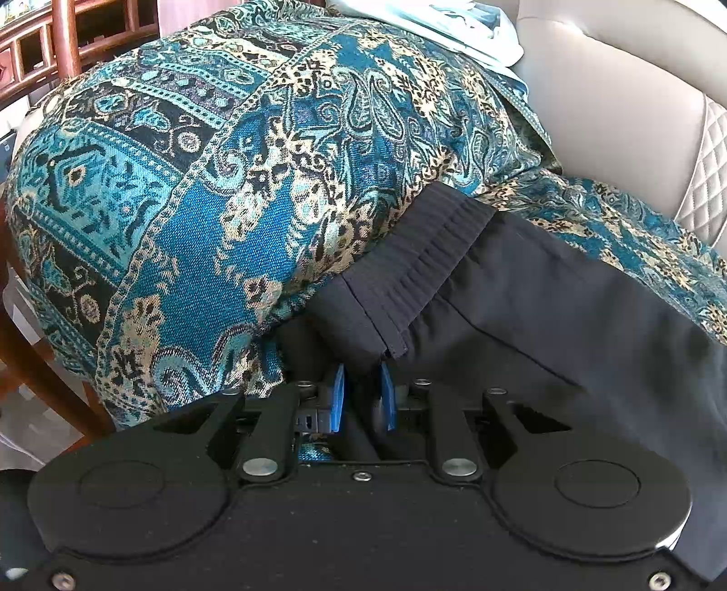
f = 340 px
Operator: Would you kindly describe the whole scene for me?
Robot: A dark gripper with two blue-tipped fingers reaches in from the bottom of the view. In front of it, a seat with pale, padded upholstery is partly covered by ornately woven cloth, and a dark garment lies on top. Some reddish-brown wooden parts can be seen at the left.
Operator: Check whether the distance from the camera to the patterned throw at (204, 191) is below 20 cm.
Robot: Yes
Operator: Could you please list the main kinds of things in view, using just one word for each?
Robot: Gripper, garment, fabric, seat, wood
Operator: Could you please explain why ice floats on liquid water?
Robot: Ice floats because water expands as it freezes, making ice less dense than liquid water.
Operator: Let me know whether the black pants at (522, 291) is farther from the camera than 10 cm.
Robot: Yes
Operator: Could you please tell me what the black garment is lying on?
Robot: The black garment is lying on a blue, black and cream paisley-patterned cloth.
